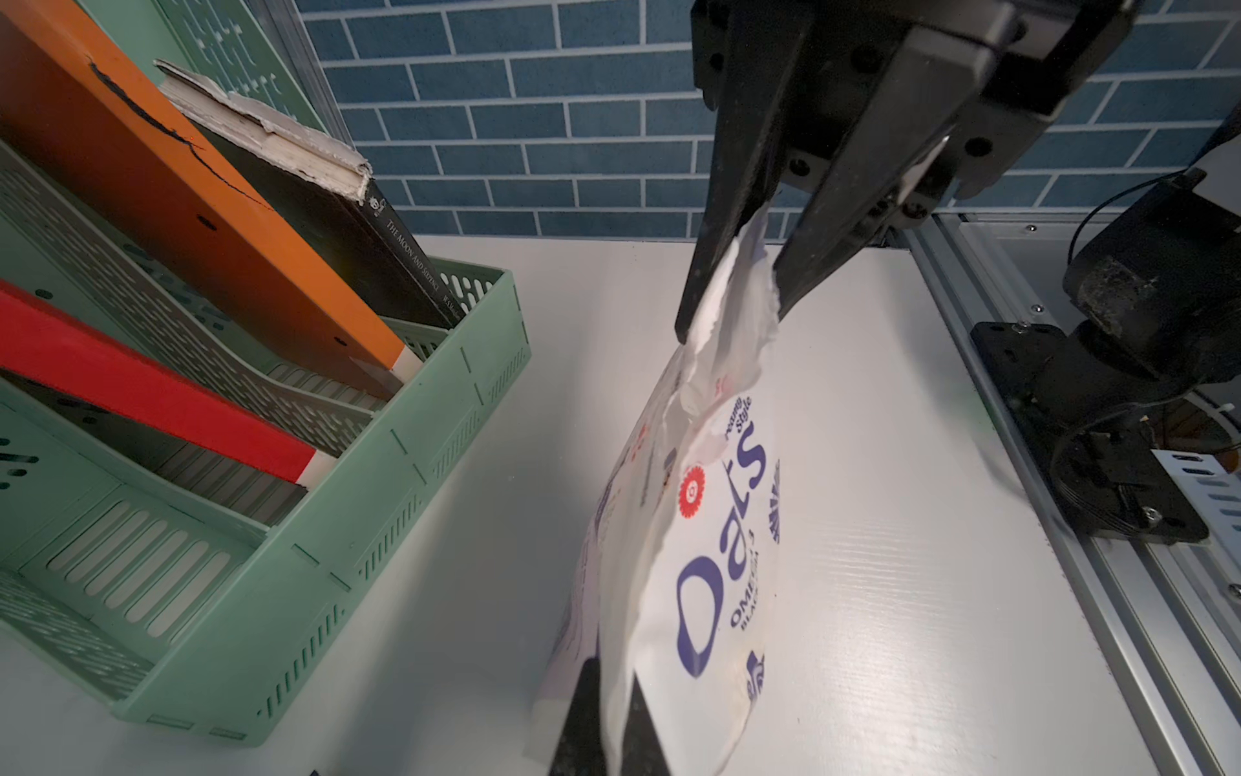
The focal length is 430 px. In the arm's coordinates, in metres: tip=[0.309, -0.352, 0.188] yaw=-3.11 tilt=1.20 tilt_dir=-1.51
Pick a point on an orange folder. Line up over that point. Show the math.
Orange folder: at (88, 117)
Spot straight below the gripper: (632, 759)
Gap right in the image ≈ -0.181 m
Gap up in the image ≈ 0.155 m
Image right, in the arm's axes = (cos(yaw), sin(yaw)) = (cos(-3.11), sin(-3.11)) = (-1.000, -0.032)
Image up, in the arm's axes = (-sin(yaw), cos(yaw)) = (0.032, -1.000)
Move = gap right × image right + gap up × image up = -0.181 × (-1.000, -0.032) + 0.155 × (0.032, -1.000) = (0.186, -0.149) m
Goal = tip + move = (0.309, -0.352) + (0.186, -0.149) = (0.495, -0.501) m
Distance to move = √(0.186² + (-0.149)²) = 0.238 m
Lined up before the move (within 0.02 m)? 0.238 ≥ 0.02, so no
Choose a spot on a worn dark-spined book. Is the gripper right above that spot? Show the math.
Worn dark-spined book: at (307, 173)
Spot straight below the gripper: (632, 759)
Gap right in the image ≈ -0.148 m
Gap up in the image ≈ 0.206 m
Image right, in the arm's axes = (cos(yaw), sin(yaw)) = (cos(-3.11), sin(-3.11)) = (-1.000, -0.032)
Image up, in the arm's axes = (-sin(yaw), cos(yaw)) = (0.032, -1.000)
Move = gap right × image right + gap up × image up = -0.148 × (-1.000, -0.032) + 0.206 × (0.032, -1.000) = (0.155, -0.201) m
Goal = tip + move = (0.309, -0.352) + (0.155, -0.201) = (0.464, -0.553) m
Distance to move = √(0.155² + (-0.201)²) = 0.254 m
Lined up (within 0.02 m)? 0.254 ≥ 0.02, so no
